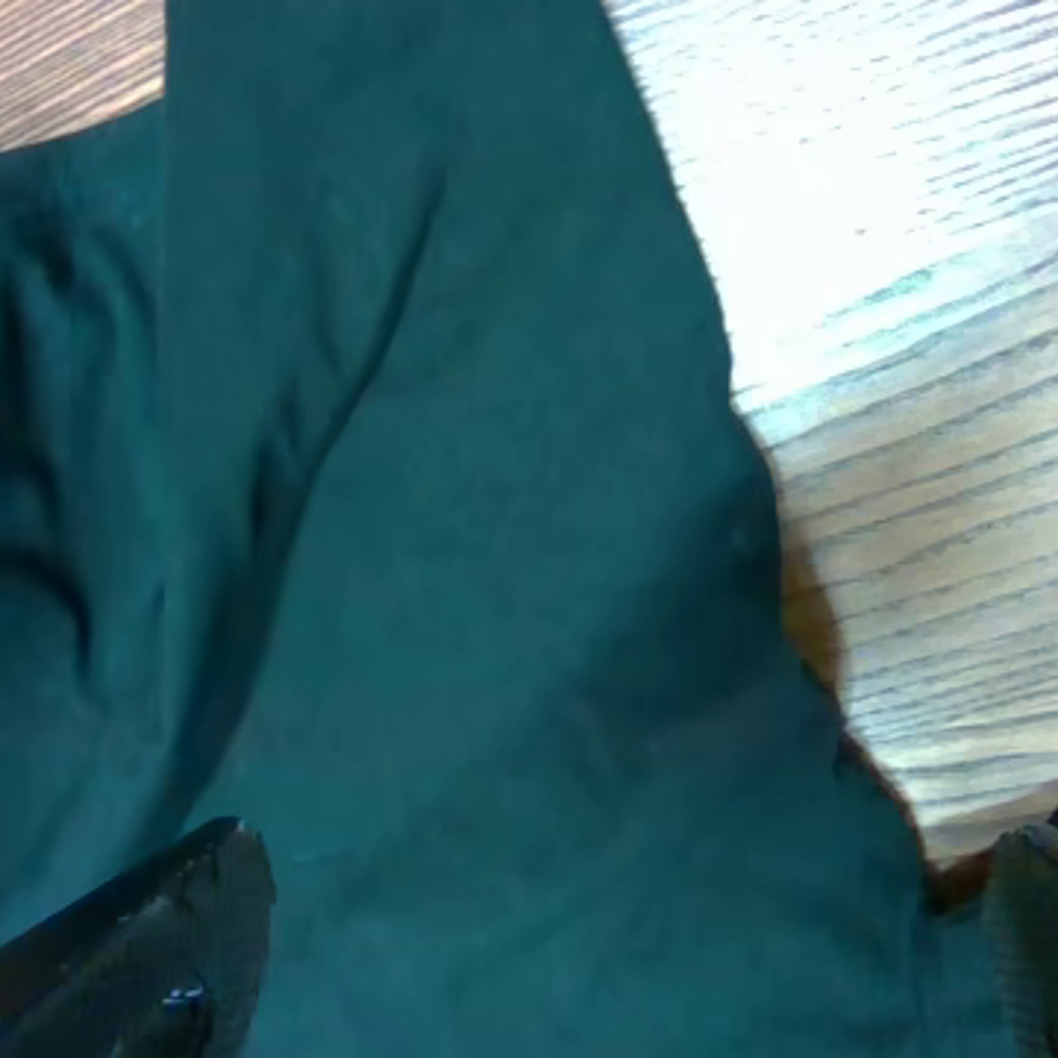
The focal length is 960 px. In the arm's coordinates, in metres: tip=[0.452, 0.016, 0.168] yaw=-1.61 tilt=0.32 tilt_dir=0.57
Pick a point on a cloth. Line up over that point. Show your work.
Cloth: pixel (324, 583)
Going straight down, the gripper lands at: (746, 549)
Gap right in the image ≈ -0.126 m
Gap up in the image ≈ -0.016 m
Image right, in the arm's axes = (cos(yaw), sin(yaw)) = (cos(-1.61), sin(-1.61)) = (-0.039, -0.999)
Image up, in the arm's axes = (-sin(yaw), cos(yaw)) = (0.999, -0.039)
Move = gap right * image right + gap up * image up = -0.126 * (-0.039, -0.999) + (-0.016) * (0.999, -0.039) = (-0.011, 0.126) m
Goal = tip + move = (0.452, 0.016) + (-0.011, 0.126) = (0.441, 0.142) m
Distance to move = sqrt((-0.011)^2 + 0.126^2) = 0.126 m
Lined up already (within 0.02 m)? 0.126 >= 0.02, so no
